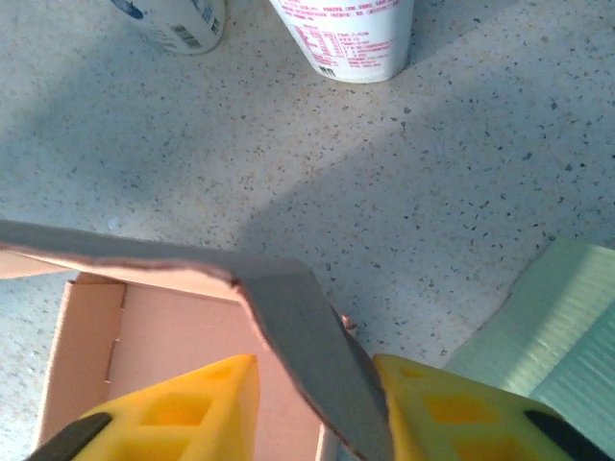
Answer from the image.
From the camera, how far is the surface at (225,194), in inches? 9.9
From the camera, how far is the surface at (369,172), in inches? 8.9
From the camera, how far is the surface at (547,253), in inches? 7.3
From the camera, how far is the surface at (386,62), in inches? 8.5
